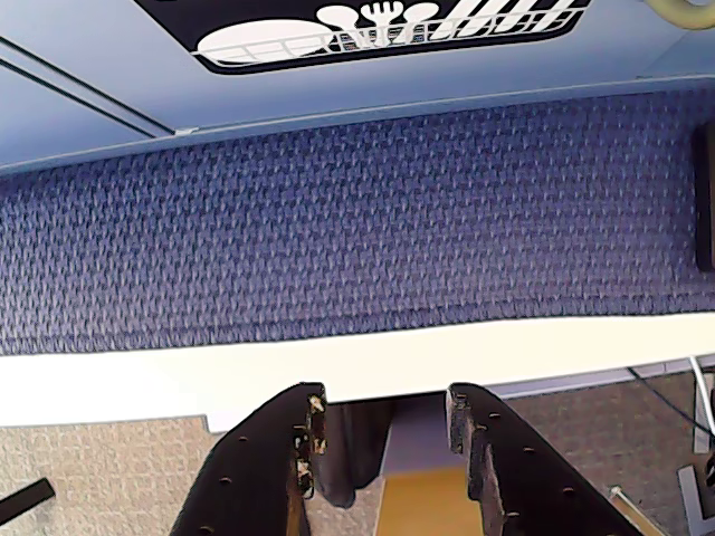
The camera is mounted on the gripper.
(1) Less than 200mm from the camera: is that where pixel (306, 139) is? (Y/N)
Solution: N
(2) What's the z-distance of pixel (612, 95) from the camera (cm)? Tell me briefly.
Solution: The distance from the camera to pixel (612, 95) is 29.9cm.
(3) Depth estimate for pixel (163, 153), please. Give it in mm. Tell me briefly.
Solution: The distance from the camera to pixel (163, 153) is 310mm.
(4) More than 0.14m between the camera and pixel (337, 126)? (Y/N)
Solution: Y
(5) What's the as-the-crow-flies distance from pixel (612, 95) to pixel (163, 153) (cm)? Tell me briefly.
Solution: Measured point to point, pixel (612, 95) and pixel (163, 153) are 19.1cm apart.
